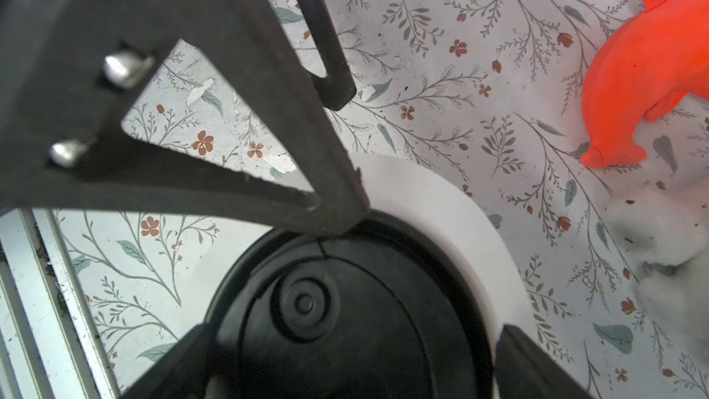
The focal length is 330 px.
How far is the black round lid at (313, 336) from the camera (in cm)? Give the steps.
True span ≈ 7.8 cm
Edges: (215, 336), (485, 336)
Span in the image = 485 - 215 = 270 px
Distance from the camera = focal length * true span / span in the image = 330 * 7.8 / 270 = 9.5 cm
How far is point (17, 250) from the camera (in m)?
0.271
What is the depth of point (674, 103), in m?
0.289
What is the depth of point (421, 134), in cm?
29.7
